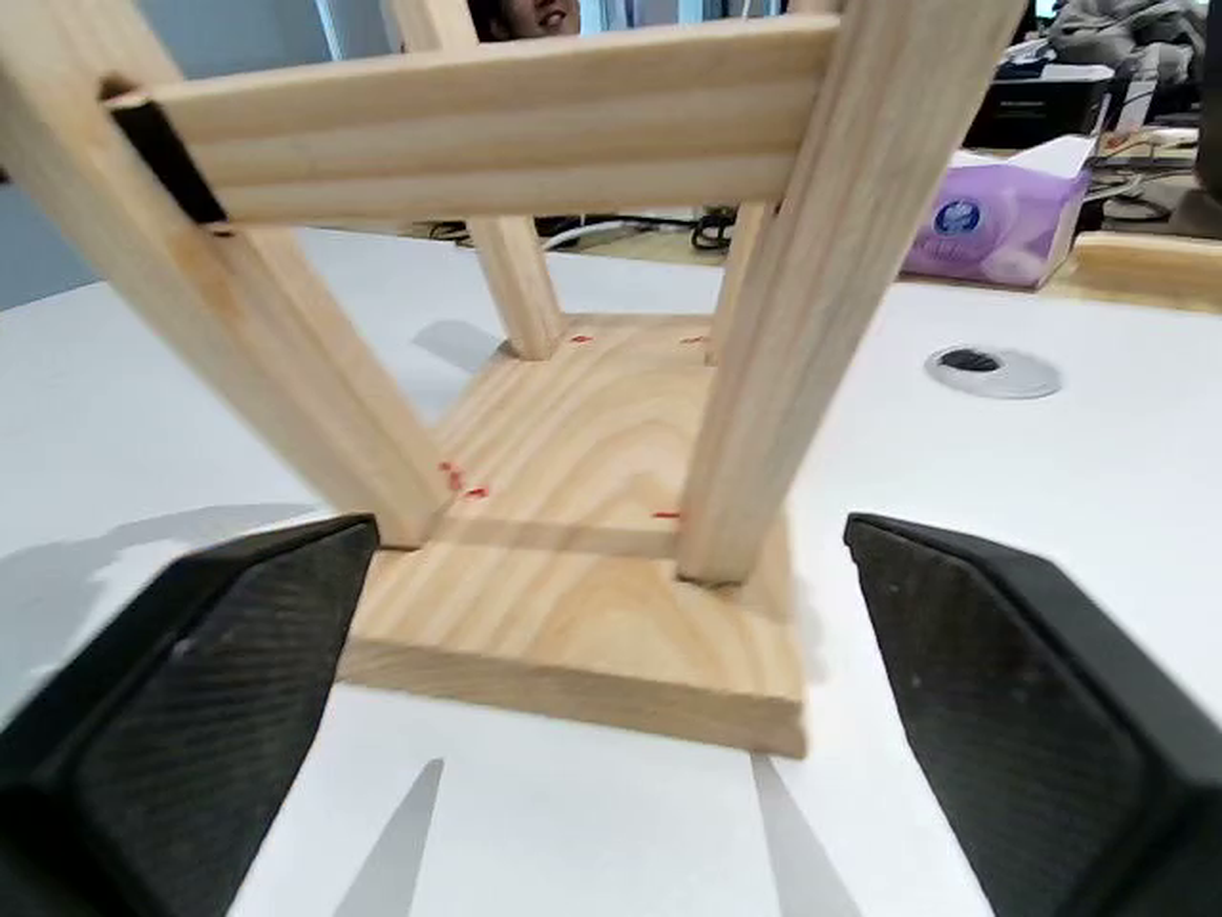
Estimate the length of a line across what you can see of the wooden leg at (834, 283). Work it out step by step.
Actual span ≈ 2.1 cm
Edges: (762, 250), (877, 303)
Span in pixels = √((877 − 762)² + (303 − 250)²) = 127 px
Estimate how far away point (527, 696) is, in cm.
14.9
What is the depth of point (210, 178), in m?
0.108
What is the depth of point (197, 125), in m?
0.100
